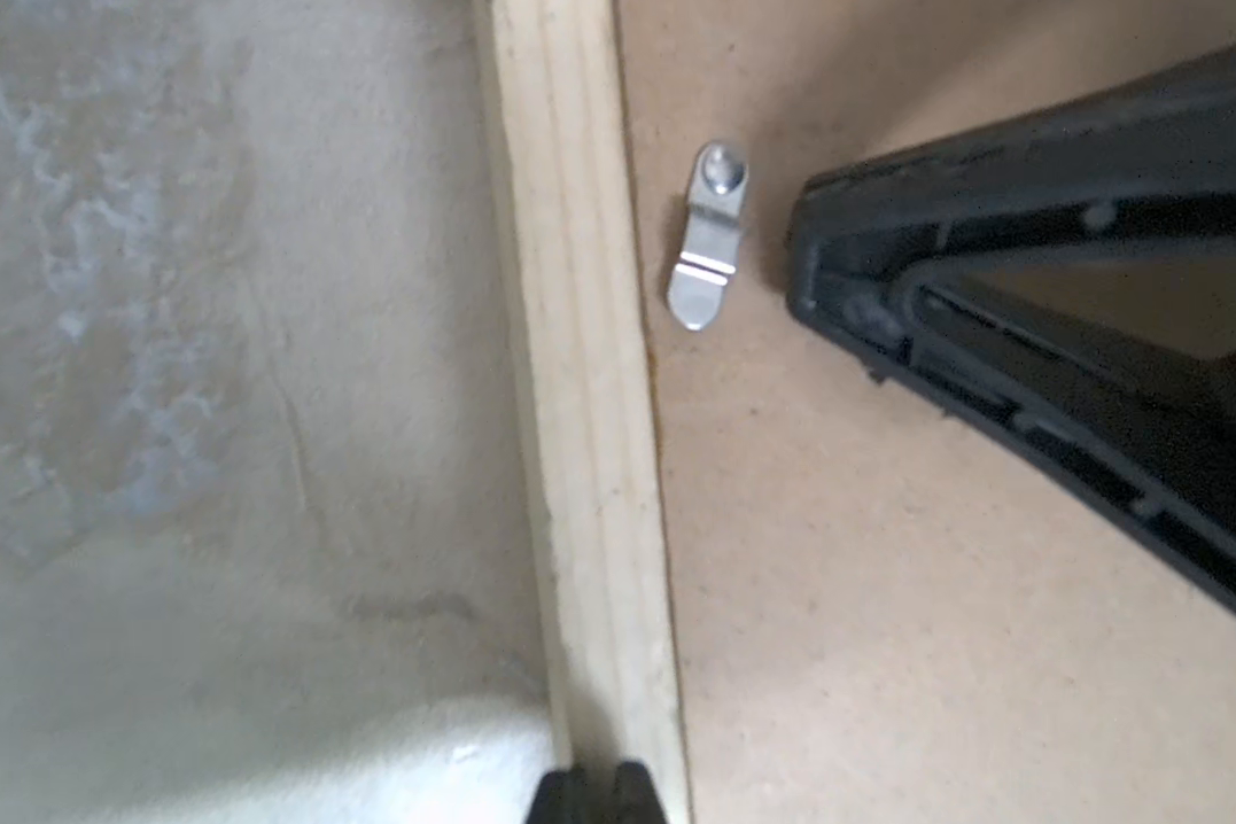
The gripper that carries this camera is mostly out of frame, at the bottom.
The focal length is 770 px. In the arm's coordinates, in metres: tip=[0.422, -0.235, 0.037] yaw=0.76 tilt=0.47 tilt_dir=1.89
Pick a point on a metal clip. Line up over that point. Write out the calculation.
Metal clip: pixel (702, 270)
Where the gripper would land: (558, 725)
Gap right in the picture ≈ 0.020 m
Gap up in the picture ≈ 0.063 m
Picture right, in the arm's axes = (cos(yaw), sin(yaw)) = (cos(0.76), sin(0.76)) = (0.725, 0.689)
Picture up, in the arm's axes = (-sin(yaw), cos(yaw)) = (-0.689, 0.725)
Move = gap right · picture right + gap up · picture up = 0.020 · (0.725, 0.689) + 0.063 · (-0.689, 0.725) = (-0.029, 0.059) m
Goal = tip + move = (0.422, -0.235) + (-0.029, 0.059) = (0.393, -0.176) m
Distance to move = √((-0.029)² + 0.059²) = 0.066 m
Lined up before the move (within 0.02 m)? 0.066 ≥ 0.02, so no
